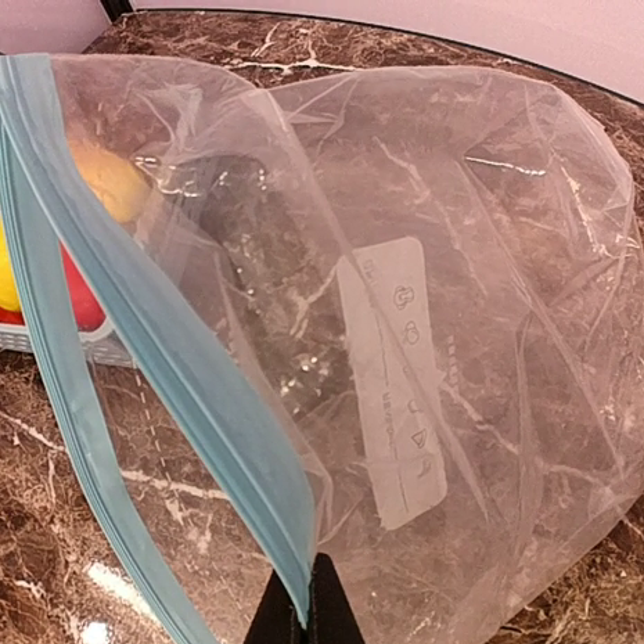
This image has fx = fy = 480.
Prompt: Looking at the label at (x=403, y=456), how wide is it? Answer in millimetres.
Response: 50

